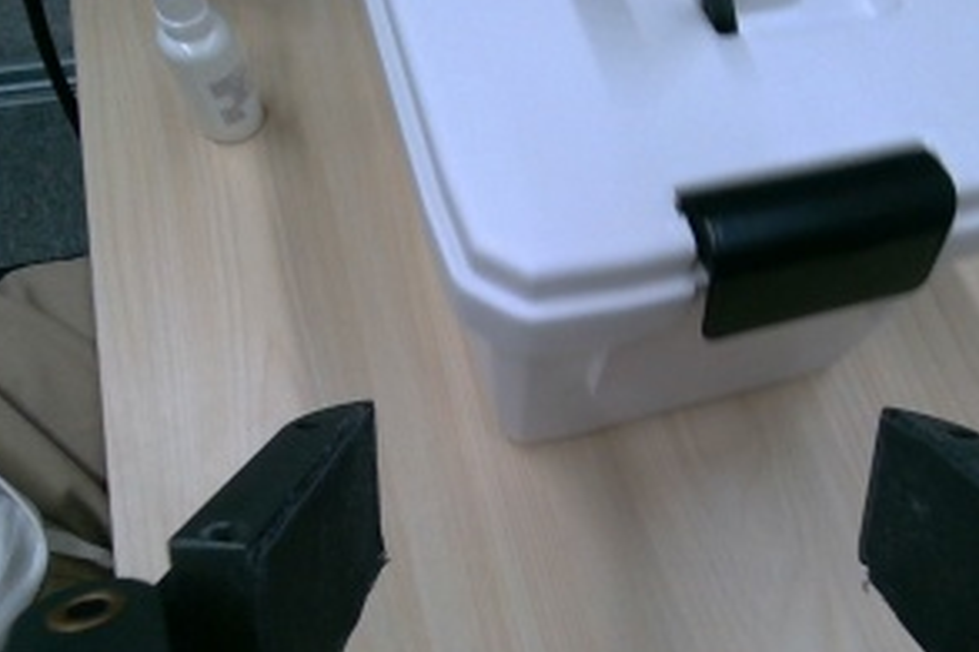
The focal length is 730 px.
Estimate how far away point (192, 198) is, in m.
0.336
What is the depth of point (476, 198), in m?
0.170
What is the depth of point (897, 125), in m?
0.188
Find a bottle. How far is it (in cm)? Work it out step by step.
Position in the image: (208, 71)
Endpoints: (179, 77), (243, 47)
Apparent span = √((243 - 179)² + (77 - 47)²) = 71 px
Actual span ≈ 2.9 cm
Distance from the camera = focal length · actual span / apparent span = 730 · 2.9 / 71 = 29.8 cm
